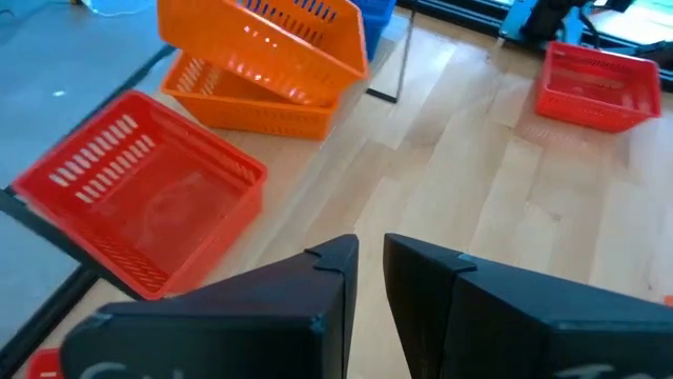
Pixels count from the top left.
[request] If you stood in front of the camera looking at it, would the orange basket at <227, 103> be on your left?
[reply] no
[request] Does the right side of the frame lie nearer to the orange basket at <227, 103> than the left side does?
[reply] no
